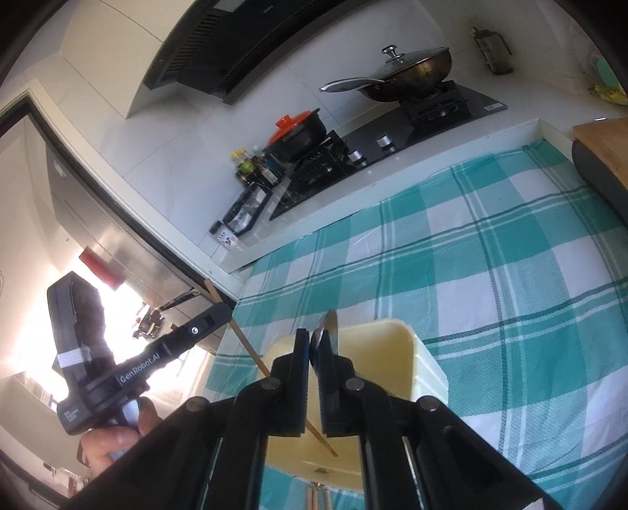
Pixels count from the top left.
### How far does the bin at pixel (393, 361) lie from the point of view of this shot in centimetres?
16.8

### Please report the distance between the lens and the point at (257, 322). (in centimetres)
54.1

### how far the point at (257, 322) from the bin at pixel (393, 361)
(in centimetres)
41.9

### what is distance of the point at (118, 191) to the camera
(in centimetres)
57.7

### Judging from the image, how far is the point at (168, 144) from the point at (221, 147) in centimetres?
27.9

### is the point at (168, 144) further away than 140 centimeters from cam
No

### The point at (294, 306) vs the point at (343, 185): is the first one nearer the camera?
Yes

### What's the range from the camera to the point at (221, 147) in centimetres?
98.7

